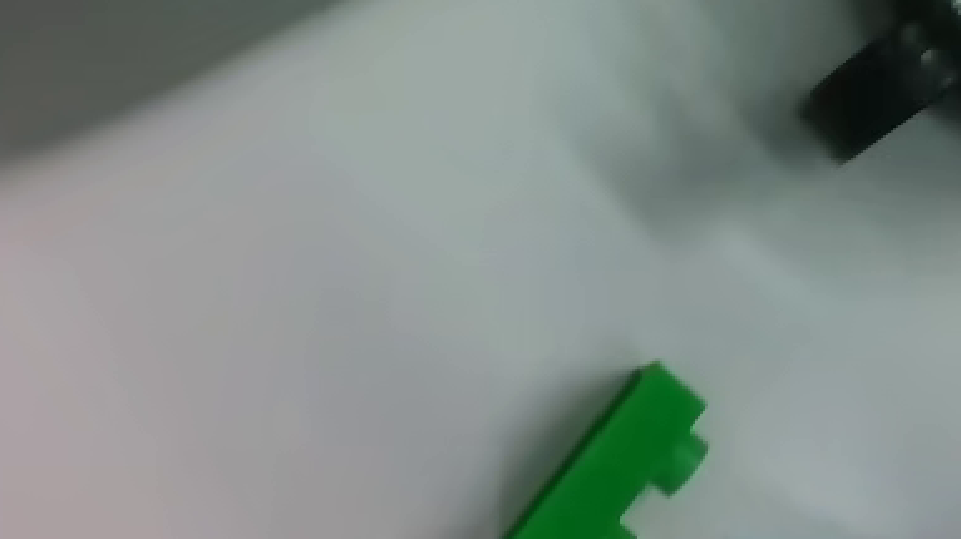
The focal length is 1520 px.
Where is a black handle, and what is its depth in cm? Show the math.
Location: (899, 73)
Edges: (854, 58), (899, 122)
Size in the image = sqrt((899 - 854)**2 + (122 - 58)**2) = 78 px
Actual size ~ 1.1 cm
Distance from the camera = focal length * actual size / size in the image = 1520 * 1.1 / 78 = 21.4 cm
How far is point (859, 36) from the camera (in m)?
0.238
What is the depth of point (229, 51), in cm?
21.0
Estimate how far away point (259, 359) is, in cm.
21.3
